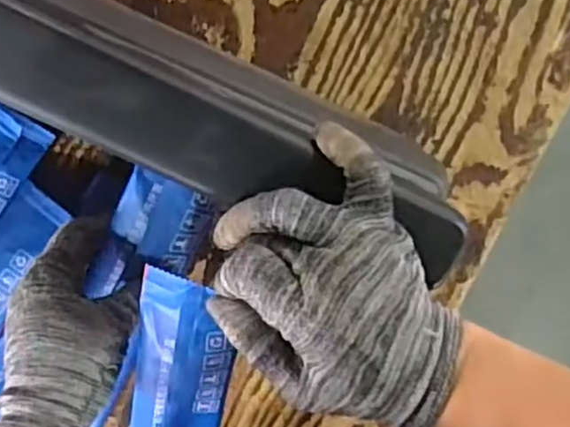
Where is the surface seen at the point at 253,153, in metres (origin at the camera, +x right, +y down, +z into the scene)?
(-0.017, -0.030, 0.353)

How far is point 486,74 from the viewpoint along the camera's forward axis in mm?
520

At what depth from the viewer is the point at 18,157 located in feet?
1.397

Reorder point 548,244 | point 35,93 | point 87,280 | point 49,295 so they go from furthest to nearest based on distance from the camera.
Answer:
1. point 548,244
2. point 87,280
3. point 49,295
4. point 35,93

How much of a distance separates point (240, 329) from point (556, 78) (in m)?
0.316

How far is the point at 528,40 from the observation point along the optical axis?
0.518 metres

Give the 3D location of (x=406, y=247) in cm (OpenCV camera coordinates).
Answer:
(5.6, 1.5, 36.4)

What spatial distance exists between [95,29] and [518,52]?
307mm

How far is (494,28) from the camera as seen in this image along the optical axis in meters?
0.512

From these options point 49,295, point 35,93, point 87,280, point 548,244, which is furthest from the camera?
point 548,244

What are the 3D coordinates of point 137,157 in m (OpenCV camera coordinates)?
(-0.074, -0.028, 0.344)

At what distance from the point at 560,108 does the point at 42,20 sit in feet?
1.233

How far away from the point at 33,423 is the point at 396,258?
0.644 feet

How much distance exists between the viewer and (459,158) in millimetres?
533

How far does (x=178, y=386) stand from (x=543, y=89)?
0.328 metres

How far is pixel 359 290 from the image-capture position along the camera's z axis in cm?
33.1

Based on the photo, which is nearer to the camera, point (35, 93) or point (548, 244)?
point (35, 93)

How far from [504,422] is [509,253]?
4.001 ft

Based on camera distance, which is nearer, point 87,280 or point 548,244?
point 87,280

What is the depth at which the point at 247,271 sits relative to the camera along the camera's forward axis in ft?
1.079

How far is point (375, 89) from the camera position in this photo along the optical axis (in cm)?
50.4

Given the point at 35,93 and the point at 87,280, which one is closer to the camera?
the point at 35,93

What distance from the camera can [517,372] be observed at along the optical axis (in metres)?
0.355
